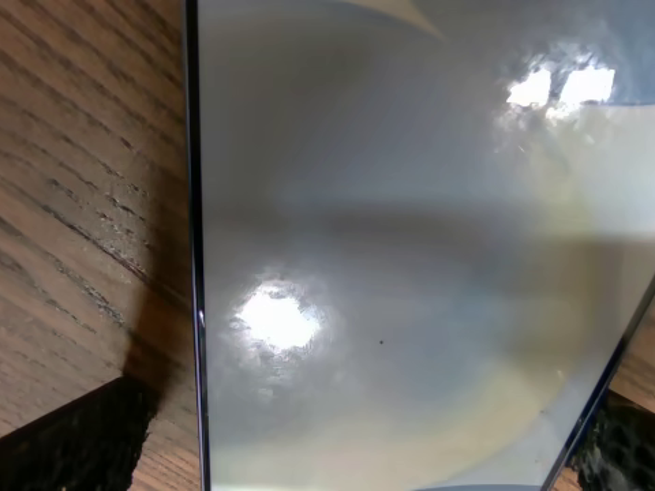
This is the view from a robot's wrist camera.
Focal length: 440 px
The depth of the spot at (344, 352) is 9 cm.
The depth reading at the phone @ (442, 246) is 8 cm.
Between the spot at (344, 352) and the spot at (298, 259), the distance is 2 cm.
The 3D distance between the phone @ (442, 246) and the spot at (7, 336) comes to 9 cm.
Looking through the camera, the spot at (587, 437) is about 9 cm away.
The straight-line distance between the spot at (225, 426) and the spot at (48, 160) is 6 cm.
